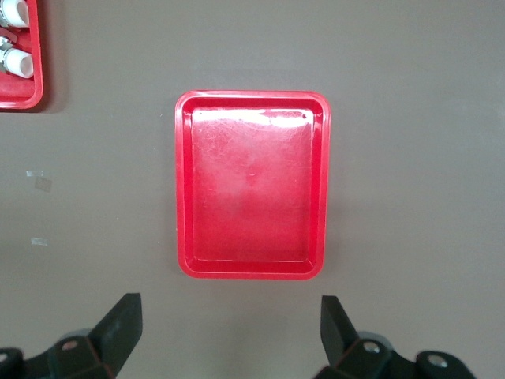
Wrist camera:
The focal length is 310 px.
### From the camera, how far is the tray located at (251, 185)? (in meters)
around 0.56 meters

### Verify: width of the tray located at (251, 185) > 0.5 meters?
no

